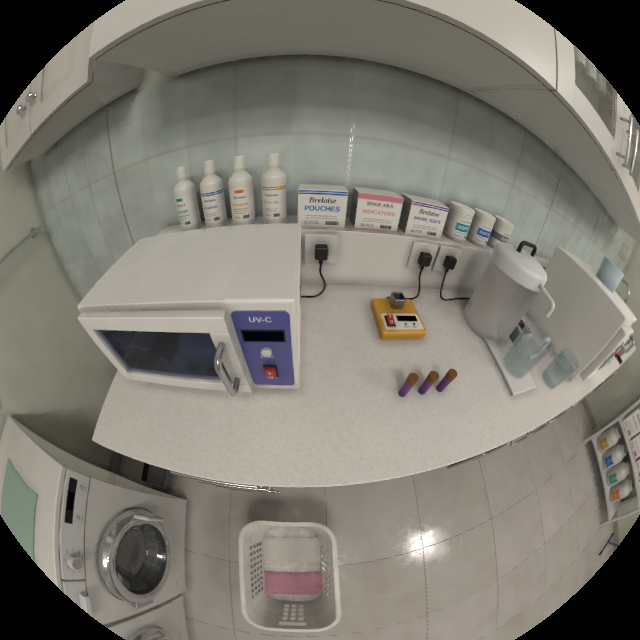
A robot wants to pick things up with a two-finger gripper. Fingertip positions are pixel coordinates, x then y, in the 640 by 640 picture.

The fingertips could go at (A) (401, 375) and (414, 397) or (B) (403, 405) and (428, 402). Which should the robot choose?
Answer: A

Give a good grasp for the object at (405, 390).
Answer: [[398, 380], [416, 392]]

